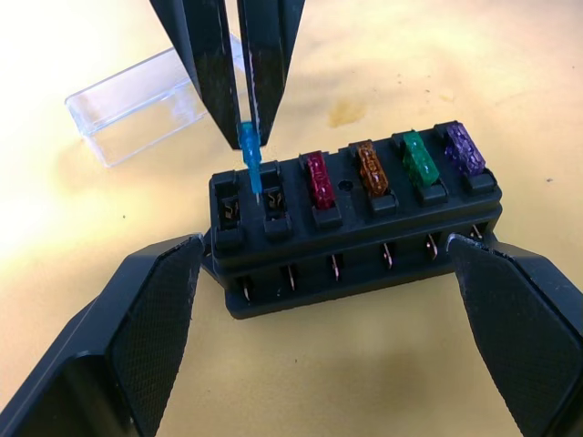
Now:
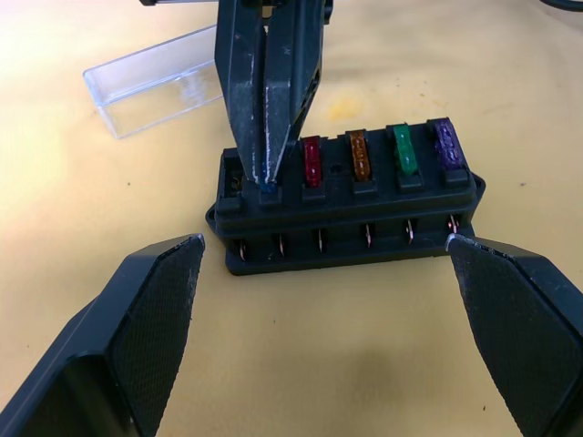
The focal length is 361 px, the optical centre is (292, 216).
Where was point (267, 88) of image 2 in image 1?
moved
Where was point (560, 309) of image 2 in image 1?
on the gripper
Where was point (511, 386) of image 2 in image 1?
on the gripper
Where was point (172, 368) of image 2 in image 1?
on the gripper
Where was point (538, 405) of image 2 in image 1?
on the gripper
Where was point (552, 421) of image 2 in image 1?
on the gripper
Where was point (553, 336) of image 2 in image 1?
on the gripper
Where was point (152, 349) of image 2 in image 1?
on the gripper
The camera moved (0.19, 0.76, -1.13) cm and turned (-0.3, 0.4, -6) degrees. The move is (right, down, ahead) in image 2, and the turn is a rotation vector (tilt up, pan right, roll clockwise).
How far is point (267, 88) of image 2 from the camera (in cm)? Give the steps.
Match in image 1: it moved, so can't triangulate
Depth by eye ≈ 11.3 cm
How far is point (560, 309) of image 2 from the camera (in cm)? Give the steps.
Match in image 1: it moves with the camera, so can't triangulate
Depth by eye ≈ 6.1 cm
